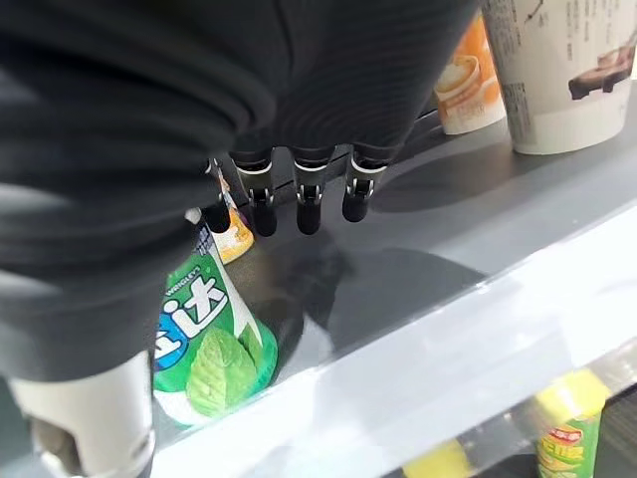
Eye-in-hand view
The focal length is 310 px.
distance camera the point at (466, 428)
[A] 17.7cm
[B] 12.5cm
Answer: [B]
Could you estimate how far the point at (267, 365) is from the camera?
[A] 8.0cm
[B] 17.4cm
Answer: [B]
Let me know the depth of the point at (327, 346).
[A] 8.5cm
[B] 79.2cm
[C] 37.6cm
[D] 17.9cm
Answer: [D]
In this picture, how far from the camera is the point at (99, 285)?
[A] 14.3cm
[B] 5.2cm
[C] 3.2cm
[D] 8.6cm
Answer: [B]
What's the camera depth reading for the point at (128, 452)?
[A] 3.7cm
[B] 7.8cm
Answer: [B]
